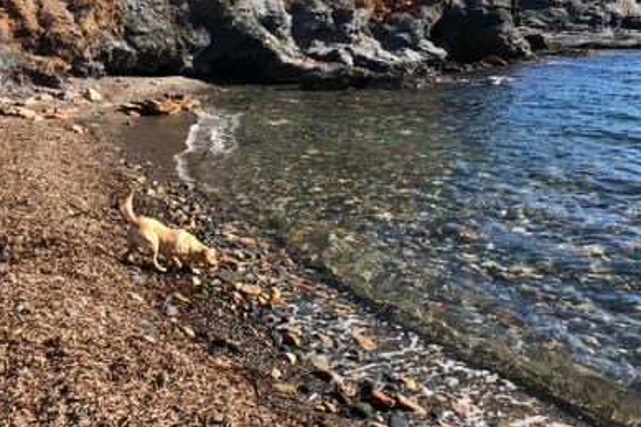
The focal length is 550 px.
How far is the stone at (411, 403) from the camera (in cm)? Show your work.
Edges: (394, 395), (425, 413)
Actual size ~ 37.4 cm
Size in the image = sqrt((425 - 394)**2 + (413 - 395)**2) = 36 px
Distance = focal length * actual size / size in the image = 550 * 37.4 / 36 = 571.4 cm
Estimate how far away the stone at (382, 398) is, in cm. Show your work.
Edges: (369, 392), (395, 408)
Actual size ~ 30.8 cm
Size in the image = sqrt((395 - 369)**2 + (408 - 392)**2) = 31 px
Distance = focal length * actual size / size in the image = 550 * 30.8 / 31 = 546.5 cm
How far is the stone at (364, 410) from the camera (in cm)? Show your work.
Edges: (350, 407), (374, 413)
Actual size ~ 25.5 cm
Size in the image = sqrt((374 - 350)**2 + (413 - 407)**2) = 25 px
Distance = focal length * actual size / size in the image = 550 * 25.5 / 25 = 561.0 cm
